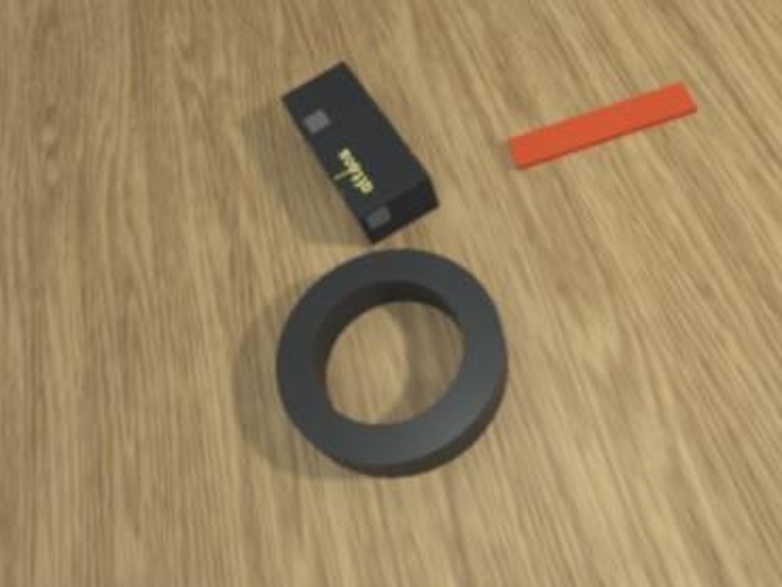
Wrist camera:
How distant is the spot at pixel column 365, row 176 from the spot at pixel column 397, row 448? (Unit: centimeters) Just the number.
15
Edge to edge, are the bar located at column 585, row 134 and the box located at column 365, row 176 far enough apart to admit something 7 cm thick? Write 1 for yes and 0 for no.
0
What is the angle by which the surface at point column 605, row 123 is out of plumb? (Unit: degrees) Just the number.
89
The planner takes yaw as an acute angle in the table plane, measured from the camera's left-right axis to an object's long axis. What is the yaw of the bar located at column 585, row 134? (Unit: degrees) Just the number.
13
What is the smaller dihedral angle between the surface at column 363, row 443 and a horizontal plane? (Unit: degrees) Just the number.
0
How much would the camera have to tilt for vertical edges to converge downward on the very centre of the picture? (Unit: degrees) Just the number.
31
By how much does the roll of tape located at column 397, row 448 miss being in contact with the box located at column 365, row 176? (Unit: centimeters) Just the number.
2
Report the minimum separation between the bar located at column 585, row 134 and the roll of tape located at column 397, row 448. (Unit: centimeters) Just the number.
8
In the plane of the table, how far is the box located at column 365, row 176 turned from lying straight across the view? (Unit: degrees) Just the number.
62
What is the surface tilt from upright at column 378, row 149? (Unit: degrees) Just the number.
90
